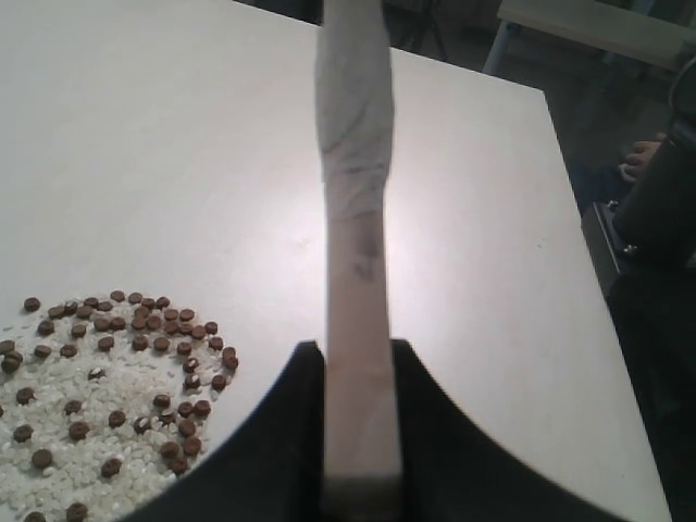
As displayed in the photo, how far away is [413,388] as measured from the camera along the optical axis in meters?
0.092

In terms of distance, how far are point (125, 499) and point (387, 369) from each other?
186 millimetres

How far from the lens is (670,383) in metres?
0.357

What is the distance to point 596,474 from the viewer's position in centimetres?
28.5

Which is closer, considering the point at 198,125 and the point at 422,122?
the point at 198,125

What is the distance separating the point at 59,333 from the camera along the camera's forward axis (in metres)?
0.277

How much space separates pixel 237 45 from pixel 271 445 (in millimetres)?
676

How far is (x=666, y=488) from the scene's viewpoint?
29.1 cm

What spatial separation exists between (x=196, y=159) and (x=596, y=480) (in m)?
0.356

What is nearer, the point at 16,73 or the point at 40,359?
the point at 40,359

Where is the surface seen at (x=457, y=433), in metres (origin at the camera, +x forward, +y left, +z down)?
(0.078, -0.016, 0.029)

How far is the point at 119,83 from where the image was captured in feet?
1.701

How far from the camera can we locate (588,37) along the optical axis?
4.610 feet

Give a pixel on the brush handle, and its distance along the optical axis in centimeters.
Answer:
(353, 218), 10.2 centimeters

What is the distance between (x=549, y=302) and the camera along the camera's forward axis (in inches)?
15.58

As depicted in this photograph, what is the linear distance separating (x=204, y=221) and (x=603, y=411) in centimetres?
28.4

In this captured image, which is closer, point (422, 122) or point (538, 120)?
point (422, 122)

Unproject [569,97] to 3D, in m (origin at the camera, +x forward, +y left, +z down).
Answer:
(2.320, -0.960, -0.598)
